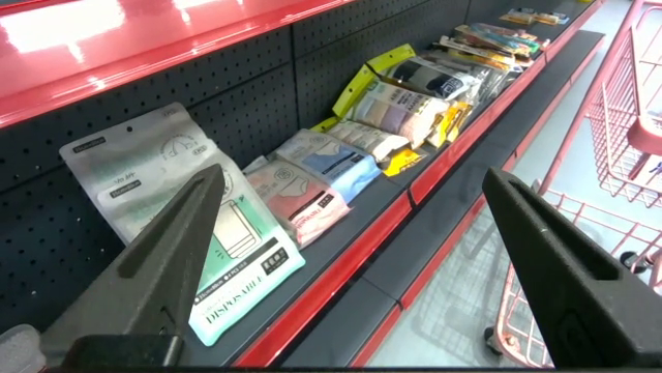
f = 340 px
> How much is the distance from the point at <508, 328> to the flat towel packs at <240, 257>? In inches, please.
~31.4 inches
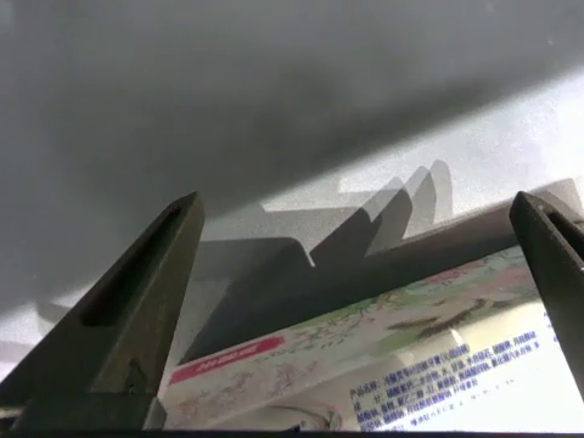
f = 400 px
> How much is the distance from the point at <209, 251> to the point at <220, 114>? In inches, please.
~1.9 inches
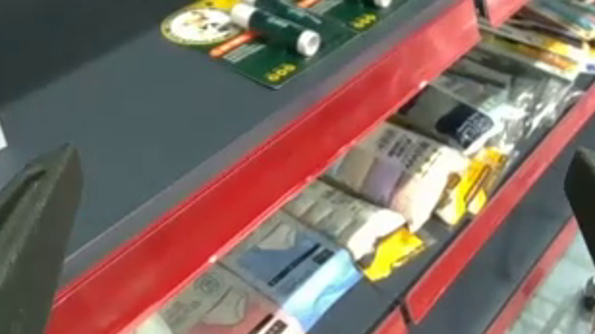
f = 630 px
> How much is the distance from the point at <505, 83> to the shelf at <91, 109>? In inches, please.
~31.1 inches
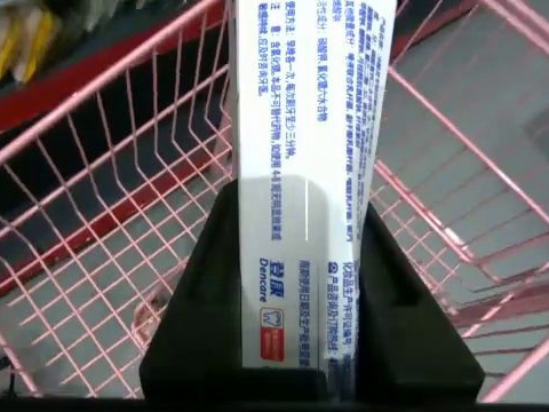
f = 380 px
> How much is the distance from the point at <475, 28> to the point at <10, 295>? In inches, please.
~64.1 inches
